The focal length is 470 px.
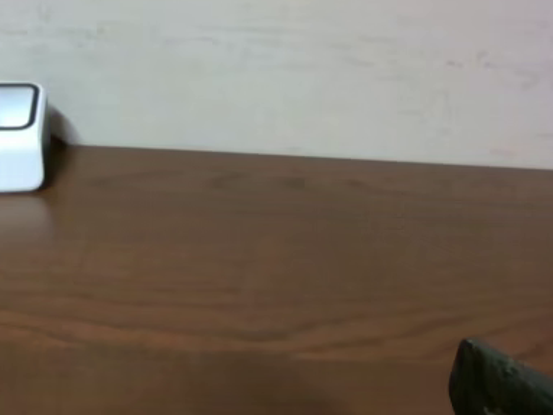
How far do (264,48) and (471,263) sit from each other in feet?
1.018

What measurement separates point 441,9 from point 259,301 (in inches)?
15.08

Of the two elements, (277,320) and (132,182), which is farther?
(132,182)

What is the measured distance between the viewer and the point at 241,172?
560 mm

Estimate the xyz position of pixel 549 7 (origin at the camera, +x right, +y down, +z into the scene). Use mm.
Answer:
(288, -213, 549)

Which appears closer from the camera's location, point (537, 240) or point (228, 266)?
point (228, 266)

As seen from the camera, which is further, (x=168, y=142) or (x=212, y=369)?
(x=168, y=142)

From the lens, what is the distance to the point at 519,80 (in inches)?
23.06

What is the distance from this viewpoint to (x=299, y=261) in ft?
1.380

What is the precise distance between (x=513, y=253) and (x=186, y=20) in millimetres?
409

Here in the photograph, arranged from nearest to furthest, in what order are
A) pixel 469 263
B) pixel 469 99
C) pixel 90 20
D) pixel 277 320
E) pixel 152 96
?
1. pixel 277 320
2. pixel 469 263
3. pixel 90 20
4. pixel 152 96
5. pixel 469 99

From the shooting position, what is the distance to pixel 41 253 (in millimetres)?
378

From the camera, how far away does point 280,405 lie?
0.288 metres

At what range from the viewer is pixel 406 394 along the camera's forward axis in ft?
1.021

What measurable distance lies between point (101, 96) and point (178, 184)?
0.497 feet

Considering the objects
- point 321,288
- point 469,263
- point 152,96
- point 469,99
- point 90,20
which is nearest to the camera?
point 321,288

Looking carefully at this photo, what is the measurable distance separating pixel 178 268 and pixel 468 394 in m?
0.317

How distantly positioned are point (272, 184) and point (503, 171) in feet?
1.025

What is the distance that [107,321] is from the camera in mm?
325

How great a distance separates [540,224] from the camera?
535mm

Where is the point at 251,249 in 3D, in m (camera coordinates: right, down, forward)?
(-0.024, 0.038, 0.426)

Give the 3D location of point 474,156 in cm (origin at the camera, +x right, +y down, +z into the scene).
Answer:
(24.5, -6.3, 63.3)

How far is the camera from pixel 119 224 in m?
0.433
